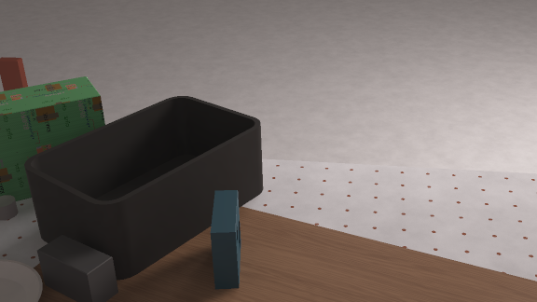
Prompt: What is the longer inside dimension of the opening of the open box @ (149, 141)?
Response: 240mm.

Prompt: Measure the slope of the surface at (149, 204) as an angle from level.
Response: 90°.

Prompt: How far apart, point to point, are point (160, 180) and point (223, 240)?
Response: 101mm.

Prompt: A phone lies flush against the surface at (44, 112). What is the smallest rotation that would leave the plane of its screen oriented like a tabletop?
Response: 89°.

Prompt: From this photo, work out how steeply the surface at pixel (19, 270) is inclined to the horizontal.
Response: 39°.

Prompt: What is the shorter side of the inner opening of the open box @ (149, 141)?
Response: 148mm.

